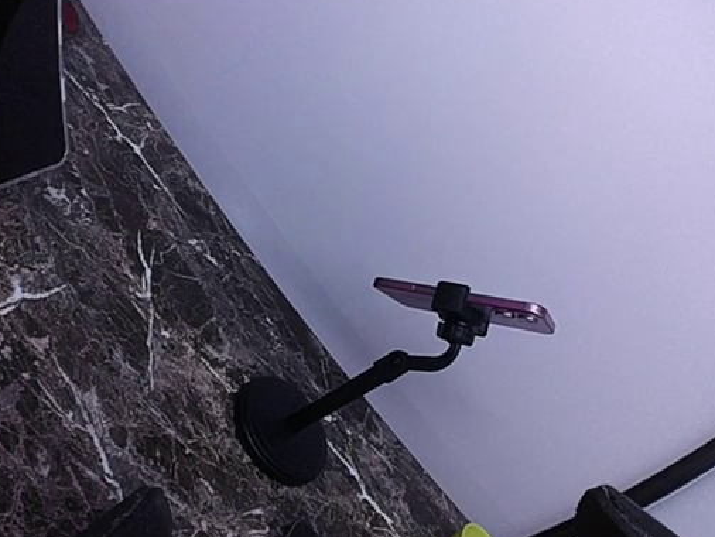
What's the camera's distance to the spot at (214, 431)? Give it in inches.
14.9 inches
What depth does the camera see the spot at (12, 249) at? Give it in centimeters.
30.2 centimeters
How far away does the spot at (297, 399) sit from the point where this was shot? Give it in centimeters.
47.5 centimeters
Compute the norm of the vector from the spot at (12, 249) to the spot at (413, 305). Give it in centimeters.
33.4 centimeters
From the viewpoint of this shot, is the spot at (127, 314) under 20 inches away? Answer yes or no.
yes
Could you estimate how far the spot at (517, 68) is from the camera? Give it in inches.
20.5 inches
